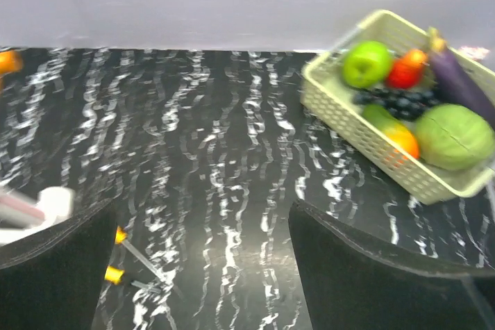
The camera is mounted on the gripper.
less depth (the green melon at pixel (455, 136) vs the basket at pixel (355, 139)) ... The green melon
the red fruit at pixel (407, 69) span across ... 5 cm
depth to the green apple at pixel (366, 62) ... 51 cm
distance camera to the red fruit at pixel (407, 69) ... 51 cm
